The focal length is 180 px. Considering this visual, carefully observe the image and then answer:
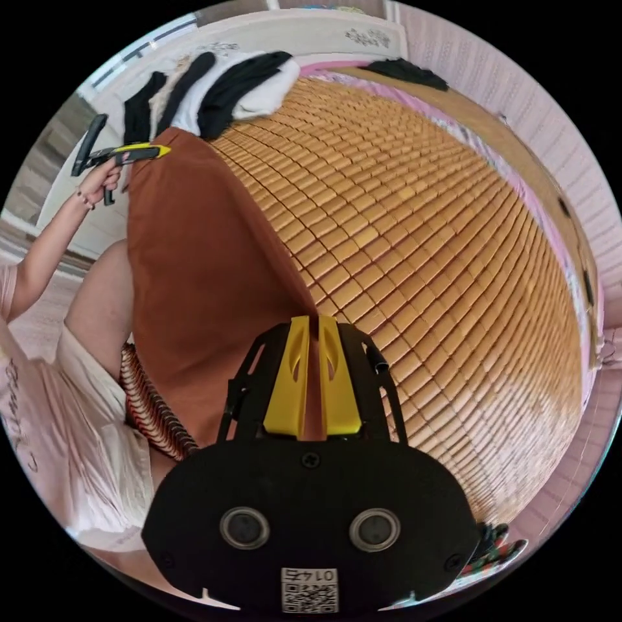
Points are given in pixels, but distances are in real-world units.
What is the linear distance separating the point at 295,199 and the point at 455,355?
1.129ft

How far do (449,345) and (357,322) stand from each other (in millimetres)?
140

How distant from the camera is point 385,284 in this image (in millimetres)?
235

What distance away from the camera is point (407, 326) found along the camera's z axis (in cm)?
22.3

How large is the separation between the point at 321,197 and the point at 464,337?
31.2 cm

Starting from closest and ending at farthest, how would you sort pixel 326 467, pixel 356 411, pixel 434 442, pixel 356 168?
pixel 326 467, pixel 356 411, pixel 434 442, pixel 356 168

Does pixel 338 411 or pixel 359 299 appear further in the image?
pixel 359 299

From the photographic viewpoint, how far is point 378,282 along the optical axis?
0.236 m

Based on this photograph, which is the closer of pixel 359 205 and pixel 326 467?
pixel 326 467

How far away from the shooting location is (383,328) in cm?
22.6

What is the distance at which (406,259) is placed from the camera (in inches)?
9.40

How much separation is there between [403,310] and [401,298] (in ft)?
0.054

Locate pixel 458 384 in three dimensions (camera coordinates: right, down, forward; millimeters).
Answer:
(212, 96, 200)

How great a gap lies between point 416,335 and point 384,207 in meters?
0.208

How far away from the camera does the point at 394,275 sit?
9.30 inches

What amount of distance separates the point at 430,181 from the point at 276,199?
0.975 ft

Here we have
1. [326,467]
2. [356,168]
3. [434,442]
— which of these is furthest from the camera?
[356,168]

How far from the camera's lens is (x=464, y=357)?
205 mm

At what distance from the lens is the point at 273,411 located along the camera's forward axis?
64mm

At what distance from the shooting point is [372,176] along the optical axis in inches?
10.21

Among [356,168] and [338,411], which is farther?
[356,168]

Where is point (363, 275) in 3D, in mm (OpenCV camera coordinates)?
(71, -57, 240)

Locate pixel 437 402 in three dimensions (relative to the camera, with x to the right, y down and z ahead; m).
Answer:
(0.176, 0.118, 0.201)
